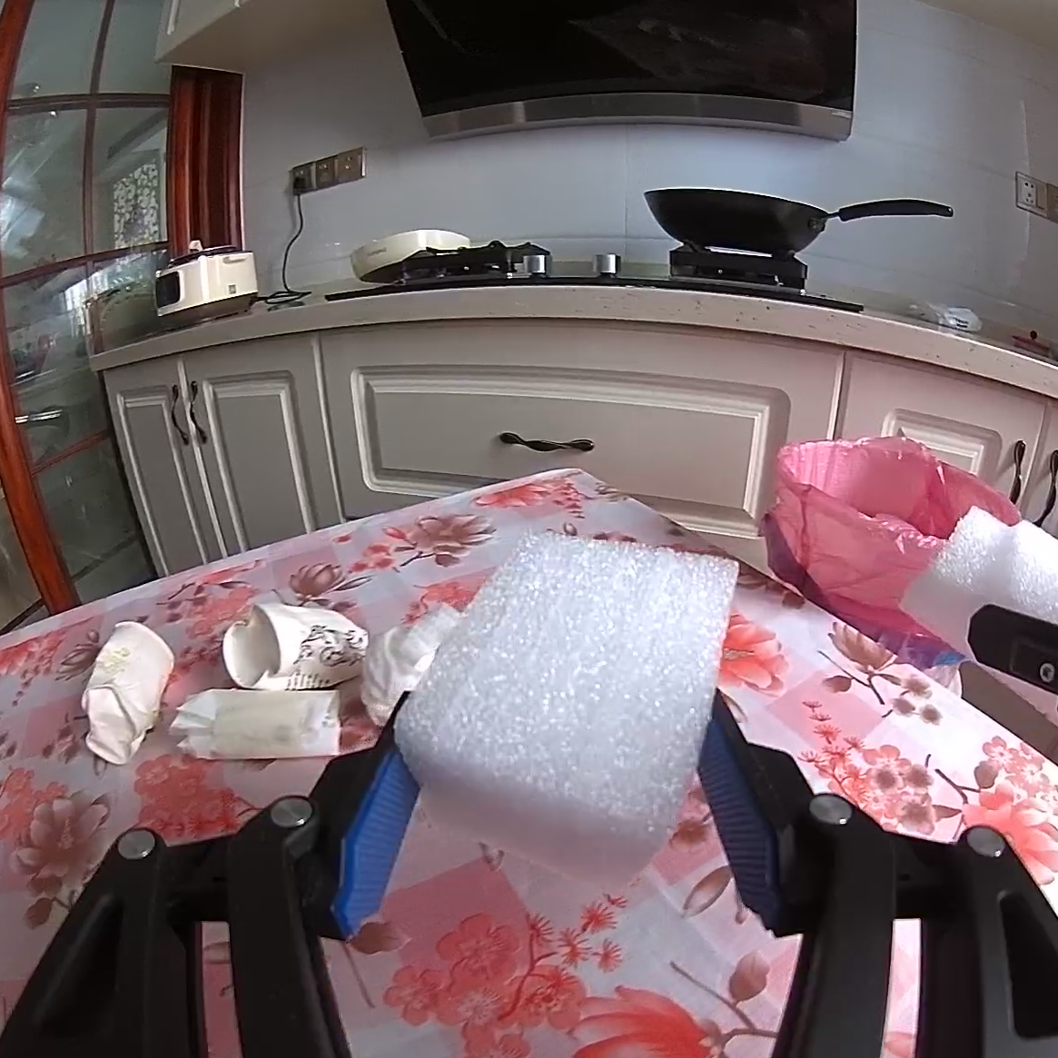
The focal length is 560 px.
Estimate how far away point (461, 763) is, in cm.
8.9
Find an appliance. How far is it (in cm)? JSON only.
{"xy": [212, 281], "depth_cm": 103.8}
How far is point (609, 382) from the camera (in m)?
0.67
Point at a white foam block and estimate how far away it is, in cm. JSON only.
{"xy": [551, 731], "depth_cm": 9.3}
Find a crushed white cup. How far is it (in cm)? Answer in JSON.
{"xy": [283, 646], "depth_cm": 27.3}
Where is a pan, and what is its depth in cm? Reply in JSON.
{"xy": [727, 219], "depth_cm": 67.5}
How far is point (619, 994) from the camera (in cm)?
16.4
